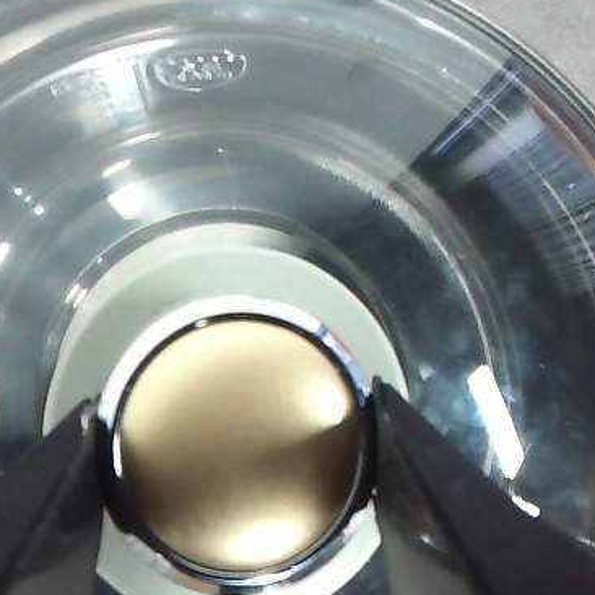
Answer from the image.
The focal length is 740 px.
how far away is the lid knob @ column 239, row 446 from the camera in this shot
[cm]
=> The depth of the lid knob @ column 239, row 446 is 11.2 cm.
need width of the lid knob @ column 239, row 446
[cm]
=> The width of the lid knob @ column 239, row 446 is 4.0 cm.
